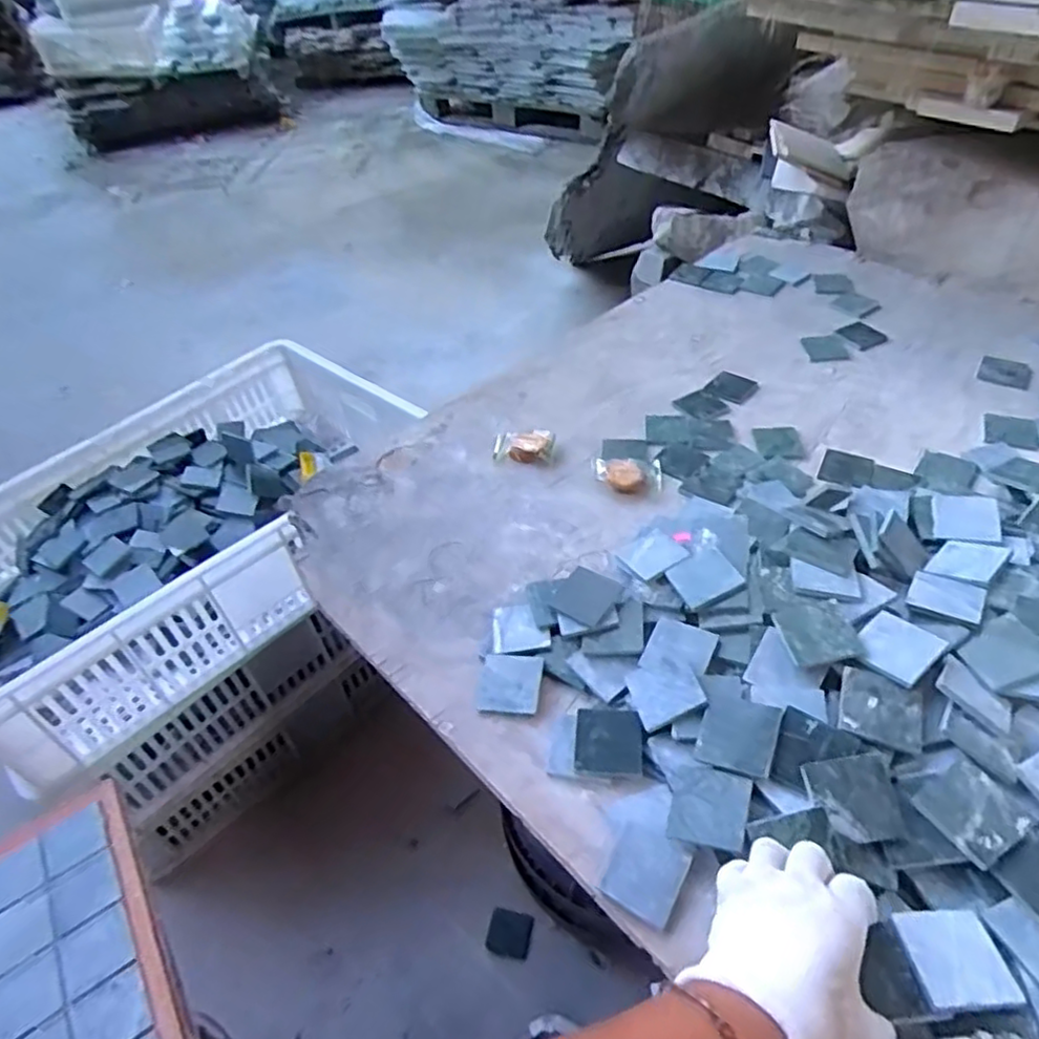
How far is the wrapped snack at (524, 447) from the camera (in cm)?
79.3
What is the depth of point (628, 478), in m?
0.73
